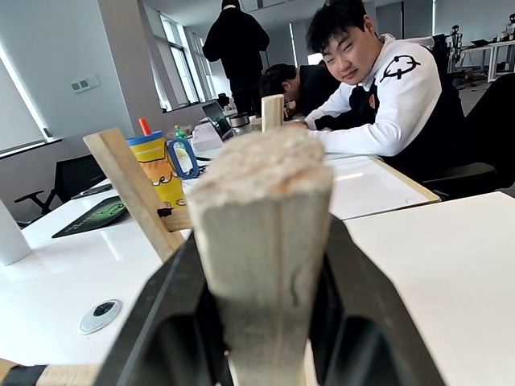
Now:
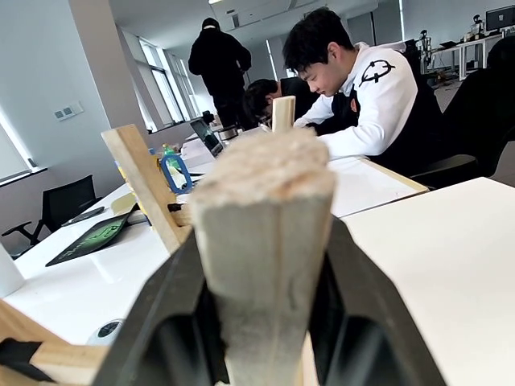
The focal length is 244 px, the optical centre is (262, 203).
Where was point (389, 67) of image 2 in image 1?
[414, 63]
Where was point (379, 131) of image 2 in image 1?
[396, 131]
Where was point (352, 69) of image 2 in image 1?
[375, 62]
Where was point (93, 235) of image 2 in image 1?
[100, 211]
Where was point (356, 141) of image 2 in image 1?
[370, 140]
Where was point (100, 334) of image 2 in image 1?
[95, 313]
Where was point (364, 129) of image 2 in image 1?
[380, 128]
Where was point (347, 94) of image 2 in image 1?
[366, 89]
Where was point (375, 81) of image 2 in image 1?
[397, 77]
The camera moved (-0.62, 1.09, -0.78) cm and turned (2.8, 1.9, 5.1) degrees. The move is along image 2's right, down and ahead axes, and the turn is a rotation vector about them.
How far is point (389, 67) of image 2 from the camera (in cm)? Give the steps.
Match in image 1: (414, 63)
Lens distortion: small
With the camera's turn undone = (414, 63) rotated by (-2.8, -1.9, -5.1) degrees = (387, 69)
Parallax in x = 387 - 389 = -2 px, too small to triangulate
Depth ≈ 71.2 cm
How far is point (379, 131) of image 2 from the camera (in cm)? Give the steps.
Match in image 1: (396, 131)
Lens distortion: small
With the camera's turn undone = (396, 131) rotated by (-2.8, -1.9, -5.1) degrees = (378, 134)
Parallax in y = 134 - 131 = 3 px, too small to triangulate
Depth ≈ 66.7 cm
